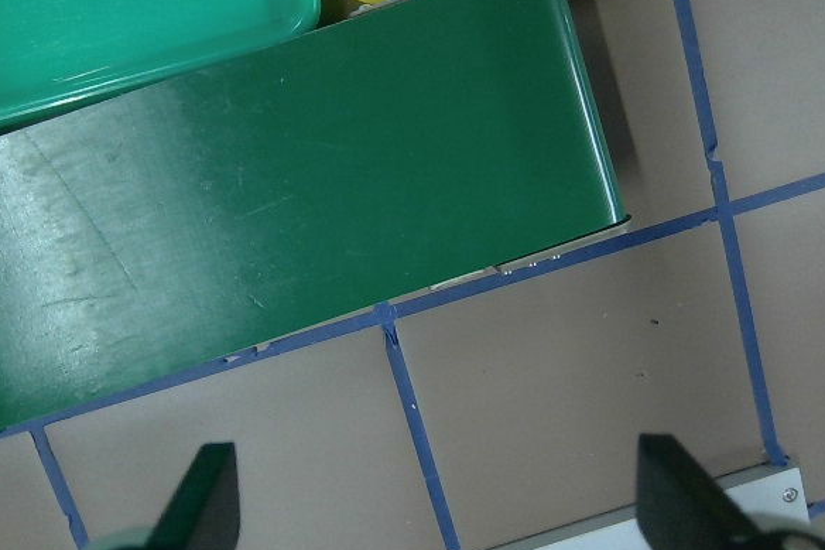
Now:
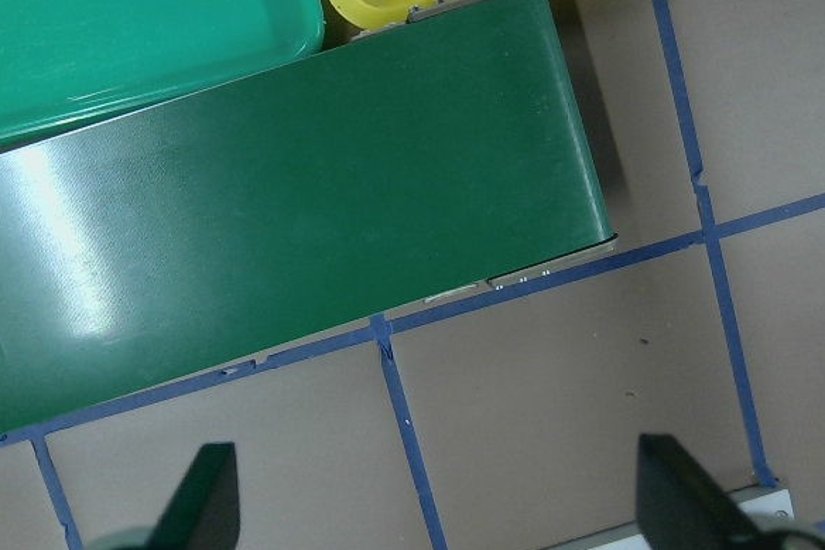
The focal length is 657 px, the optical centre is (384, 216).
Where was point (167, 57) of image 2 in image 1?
[156, 34]
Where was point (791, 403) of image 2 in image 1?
[804, 381]
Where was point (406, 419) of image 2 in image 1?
[411, 403]
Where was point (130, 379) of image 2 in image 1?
[128, 373]
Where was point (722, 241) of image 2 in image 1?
[736, 218]
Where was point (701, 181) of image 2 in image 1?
[715, 157]
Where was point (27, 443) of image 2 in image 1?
[26, 434]
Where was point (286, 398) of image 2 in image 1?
[289, 384]
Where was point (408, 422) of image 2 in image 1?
[414, 406]
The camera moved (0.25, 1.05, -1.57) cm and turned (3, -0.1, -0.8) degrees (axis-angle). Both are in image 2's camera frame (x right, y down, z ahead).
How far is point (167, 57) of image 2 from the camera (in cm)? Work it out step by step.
Same point in image 1: (156, 34)
Lens distortion: small
With the camera's turn undone = (156, 34) rotated by (-3, 0.1, 0.8) degrees = (163, 68)
Shift in y = 68 − 57 = 11 px
Pixels from centre = 68 − 216 = -148 px
Depth = (focal length × move down − pixels from centre × move ahead) ÷ shift = (657 × 1.05 − (-148) × (-1.57)) ÷ 11 = (689.85 − 232.36) ÷ 11 = 457.49 ÷ 11 = 41.6 cm
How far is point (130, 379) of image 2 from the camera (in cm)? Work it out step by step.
Same point in image 1: (128, 373)
Lens distortion: small
With the camera's turn undone = (128, 373) rotated by (-3, 0.1, 0.8) degrees = (123, 406)
Shift in y = 406 − 379 = 27 px
Pixels from centre = 406 − 216 = 190 px
Depth = (focal length × move down − pixels from centre × move ahead) ÷ shift = (657 × 1.05 − 190 × (-1.57)) ÷ 27 = (689.85 − (-298.3)) ÷ 27 = 988.15 ÷ 27 = 36.6 cm
